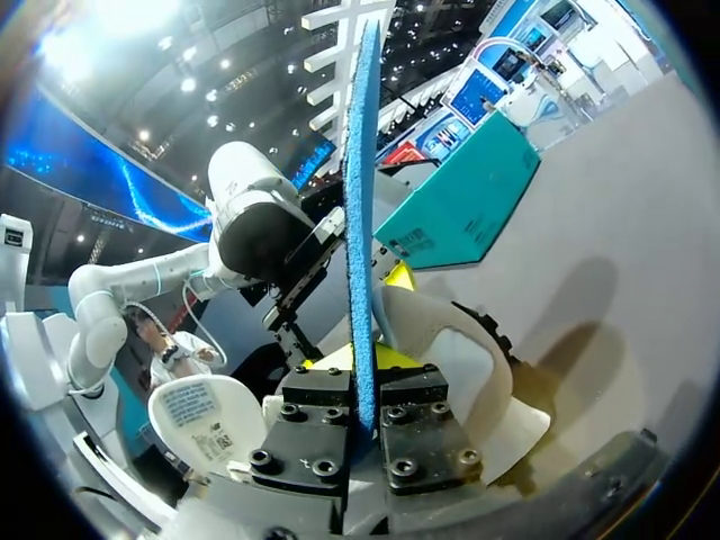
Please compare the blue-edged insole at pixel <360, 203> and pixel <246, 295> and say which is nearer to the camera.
Going with the blue-edged insole at pixel <360, 203>.

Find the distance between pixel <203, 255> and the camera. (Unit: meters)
It's roughly 0.586 meters from the lens.

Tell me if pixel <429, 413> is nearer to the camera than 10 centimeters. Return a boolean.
True

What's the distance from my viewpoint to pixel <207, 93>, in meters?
Around 3.450 meters.

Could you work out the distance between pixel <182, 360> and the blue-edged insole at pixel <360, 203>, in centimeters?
They're about 164.0 centimeters apart.

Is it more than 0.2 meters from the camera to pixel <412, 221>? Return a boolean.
True

